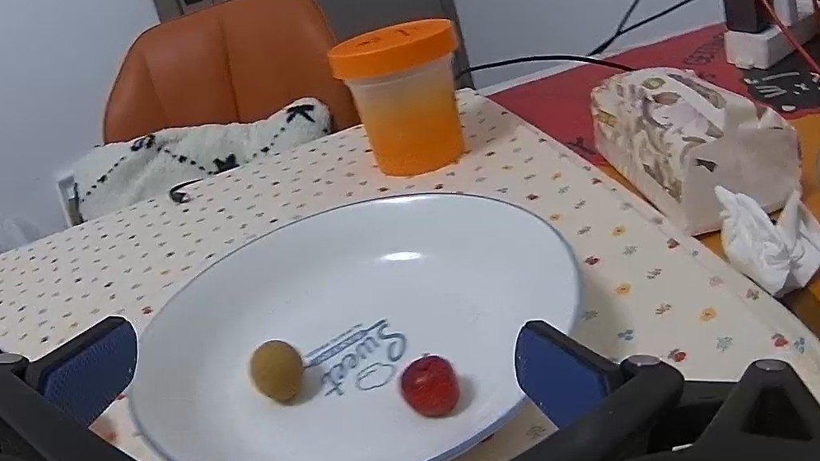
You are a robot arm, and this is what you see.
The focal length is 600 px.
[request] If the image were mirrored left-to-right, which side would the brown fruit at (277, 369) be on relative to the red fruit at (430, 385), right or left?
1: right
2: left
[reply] 1
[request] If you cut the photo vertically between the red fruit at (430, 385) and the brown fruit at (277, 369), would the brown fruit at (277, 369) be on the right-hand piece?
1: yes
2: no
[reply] 2
